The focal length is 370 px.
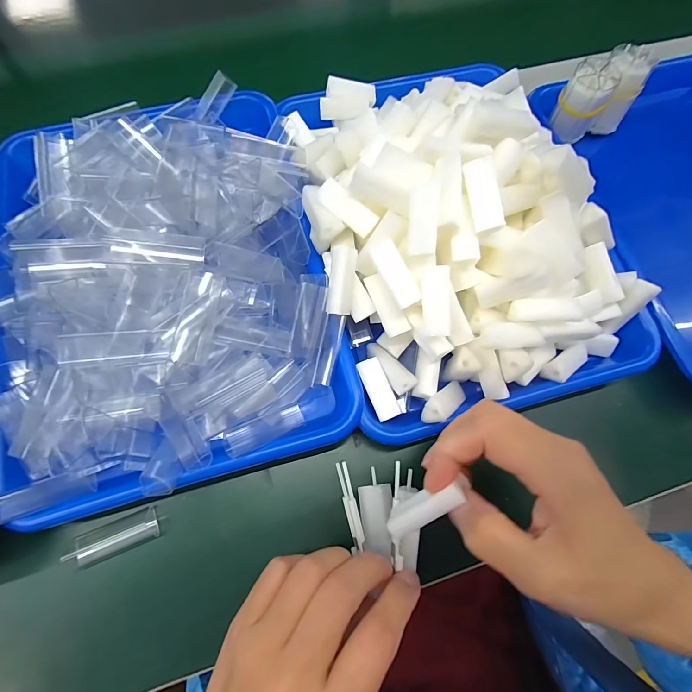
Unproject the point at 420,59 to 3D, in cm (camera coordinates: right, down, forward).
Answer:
(41.2, -157.6, 201.1)

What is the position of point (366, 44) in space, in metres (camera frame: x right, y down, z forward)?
(0.117, -1.719, 2.079)

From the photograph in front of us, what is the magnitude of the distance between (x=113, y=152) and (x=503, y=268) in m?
0.30

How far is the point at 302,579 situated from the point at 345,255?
0.618 ft

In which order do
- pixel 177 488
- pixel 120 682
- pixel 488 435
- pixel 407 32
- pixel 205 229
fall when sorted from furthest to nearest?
1. pixel 407 32
2. pixel 120 682
3. pixel 205 229
4. pixel 177 488
5. pixel 488 435

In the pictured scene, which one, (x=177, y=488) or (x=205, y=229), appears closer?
(x=177, y=488)

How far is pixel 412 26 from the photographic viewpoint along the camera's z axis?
1.92 meters

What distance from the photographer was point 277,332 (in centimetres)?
27.1

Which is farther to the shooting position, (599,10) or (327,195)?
(599,10)

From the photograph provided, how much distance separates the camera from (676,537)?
0.717ft

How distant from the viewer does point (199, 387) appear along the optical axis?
250mm

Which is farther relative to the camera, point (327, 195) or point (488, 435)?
point (327, 195)

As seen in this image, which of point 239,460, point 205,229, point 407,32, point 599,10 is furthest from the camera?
point 407,32

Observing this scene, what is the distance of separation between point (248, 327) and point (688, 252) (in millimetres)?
416

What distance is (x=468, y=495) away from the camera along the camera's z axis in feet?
0.61

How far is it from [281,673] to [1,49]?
139.1 cm

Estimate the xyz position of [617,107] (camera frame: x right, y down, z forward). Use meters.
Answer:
(0.261, -0.229, 0.350)

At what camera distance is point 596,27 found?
4.723 feet

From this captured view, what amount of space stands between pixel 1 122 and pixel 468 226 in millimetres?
1473

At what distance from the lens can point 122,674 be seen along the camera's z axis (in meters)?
0.68

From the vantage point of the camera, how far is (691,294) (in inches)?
14.03

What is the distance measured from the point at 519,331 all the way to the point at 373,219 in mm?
128

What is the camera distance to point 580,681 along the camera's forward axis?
8.92 inches
